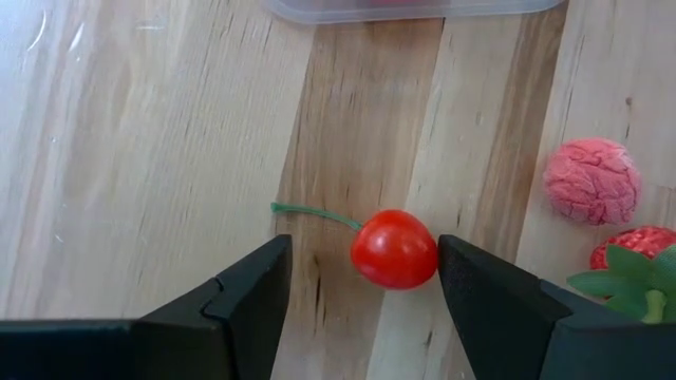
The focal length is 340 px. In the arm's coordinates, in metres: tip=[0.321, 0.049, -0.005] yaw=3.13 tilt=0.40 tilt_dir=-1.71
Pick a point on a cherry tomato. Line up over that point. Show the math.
Cherry tomato: pixel (393, 251)
Going straight down, the gripper lands at: (372, 252)
Error right in the picture: about 0.004 m
Error up in the picture: about 0.002 m
Picture right, in the arm's axes = (cos(yaw), sin(yaw)) = (cos(3.13), sin(3.13)) = (-1.000, 0.012)
Picture up, in the arm's axes = (-sin(yaw), cos(yaw)) = (-0.012, -1.000)
Move = error right * picture right + error up * picture up = 0.004 * (-1.000, 0.012) + 0.002 * (-0.012, -1.000) = (-0.004, -0.002) m
Goal = tip + move = (0.321, 0.049) + (-0.004, -0.002) = (0.317, 0.047) m
Length of the move = sqrt((-0.004)^2 + (-0.002)^2) = 0.004 m
Lined up before the move (within 0.02 m)? 0.004 < 0.02, so yes
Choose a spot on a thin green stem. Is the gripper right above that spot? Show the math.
Thin green stem: pixel (278, 207)
Going straight down, the gripper lands at: (372, 252)
Error right in the picture: about -0.031 m
Error up in the picture: about 0.016 m
Picture right, in the arm's axes = (cos(yaw), sin(yaw)) = (cos(3.13), sin(3.13)) = (-1.000, 0.012)
Picture up, in the arm's axes = (-sin(yaw), cos(yaw)) = (-0.012, -1.000)
Move = error right * picture right + error up * picture up = -0.031 * (-1.000, 0.012) + 0.016 * (-0.012, -1.000) = (0.031, -0.016) m
Goal = tip + move = (0.321, 0.049) + (0.031, -0.016) = (0.352, 0.033) m
Length of the move = sqrt(0.031^2 + (-0.016)^2) = 0.035 m
Lined up (within 0.02 m)? 0.035 >= 0.02, so no
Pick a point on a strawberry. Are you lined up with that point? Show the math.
Strawberry: pixel (649, 239)
Going straight down, the gripper lands at: (372, 252)
Error right in the picture: about 0.082 m
Error up in the picture: about 0.005 m
Picture right, in the arm's axes = (cos(yaw), sin(yaw)) = (cos(3.13), sin(3.13)) = (-1.000, 0.012)
Picture up, in the arm's axes = (-sin(yaw), cos(yaw)) = (-0.012, -1.000)
Move = error right * picture right + error up * picture up = 0.082 * (-1.000, 0.012) + 0.005 * (-0.012, -1.000) = (-0.082, -0.004) m
Goal = tip + move = (0.321, 0.049) + (-0.082, -0.004) = (0.239, 0.045) m
Length of the move = sqrt((-0.082)^2 + (-0.004)^2) = 0.082 m
Lined up (within 0.02 m)? 0.082 >= 0.02, so no
